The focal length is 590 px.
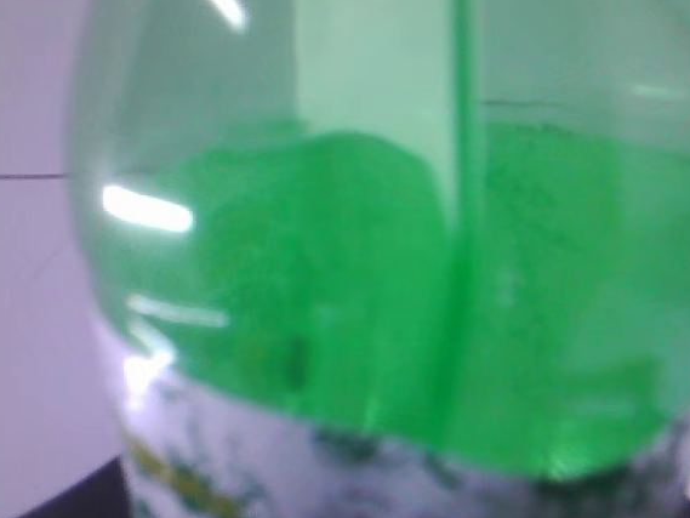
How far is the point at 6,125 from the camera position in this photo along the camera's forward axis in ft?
1.271

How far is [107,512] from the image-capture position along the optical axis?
70mm

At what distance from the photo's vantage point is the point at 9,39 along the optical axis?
377 millimetres

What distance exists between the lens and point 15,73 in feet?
1.255

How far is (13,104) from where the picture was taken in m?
0.386
